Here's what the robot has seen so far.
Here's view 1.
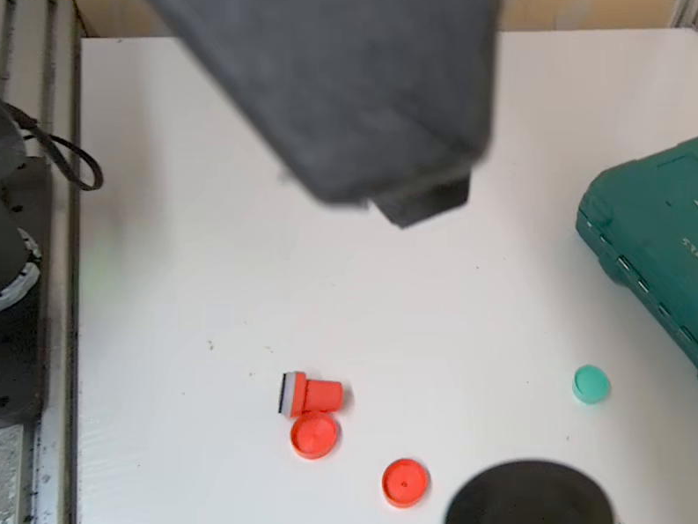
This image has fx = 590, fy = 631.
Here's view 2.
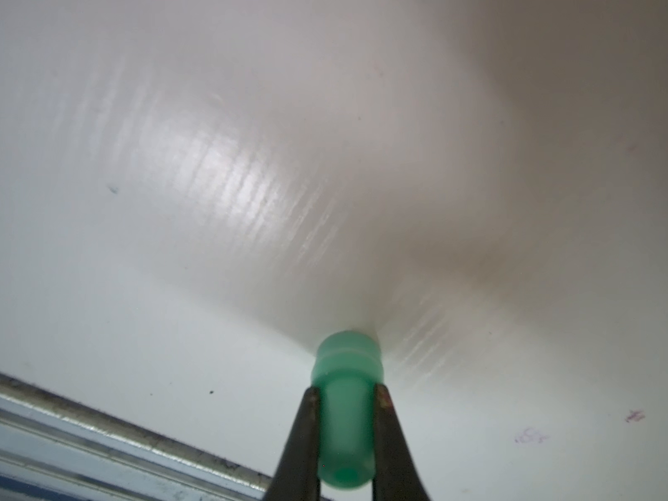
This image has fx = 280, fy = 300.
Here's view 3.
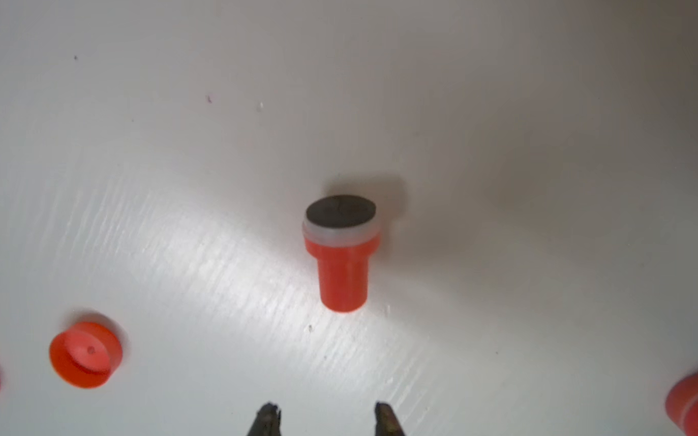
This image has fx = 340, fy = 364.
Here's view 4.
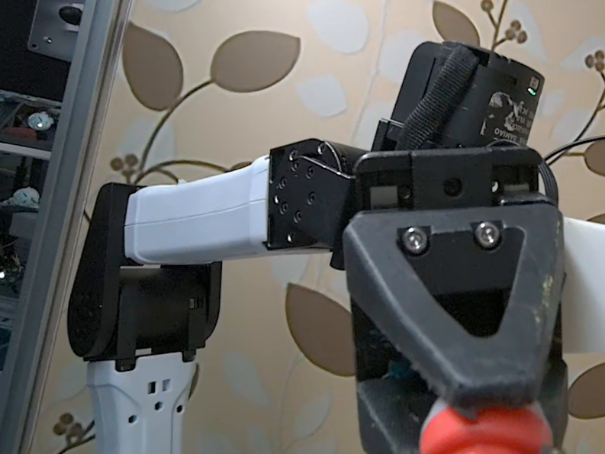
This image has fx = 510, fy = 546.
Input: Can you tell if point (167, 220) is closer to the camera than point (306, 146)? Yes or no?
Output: no
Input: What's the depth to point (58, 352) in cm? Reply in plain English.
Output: Looking through the camera, point (58, 352) is about 80.9 cm away.
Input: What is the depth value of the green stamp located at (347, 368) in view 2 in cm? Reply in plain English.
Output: Looking through the camera, the green stamp located at (347, 368) in view 2 is about 8.9 cm away.
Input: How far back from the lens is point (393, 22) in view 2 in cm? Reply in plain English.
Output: Point (393, 22) in view 2 has a depth from the camera of 6.3 cm.
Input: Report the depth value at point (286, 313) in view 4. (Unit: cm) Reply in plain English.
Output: The distance from the camera to point (286, 313) in view 4 is 78.6 cm.
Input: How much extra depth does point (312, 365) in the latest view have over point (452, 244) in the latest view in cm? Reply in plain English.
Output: The offset in depth of point (312, 365) in the latest view relative to point (452, 244) in the latest view is 63.7 cm.
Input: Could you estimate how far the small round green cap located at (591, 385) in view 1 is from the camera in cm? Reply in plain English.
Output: The depth at the small round green cap located at (591, 385) in view 1 is 39.4 cm.
